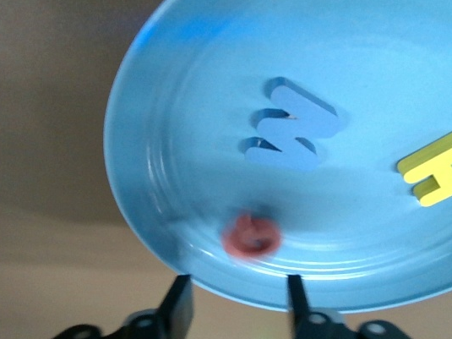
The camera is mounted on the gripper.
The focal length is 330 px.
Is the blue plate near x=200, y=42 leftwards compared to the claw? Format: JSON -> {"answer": true}
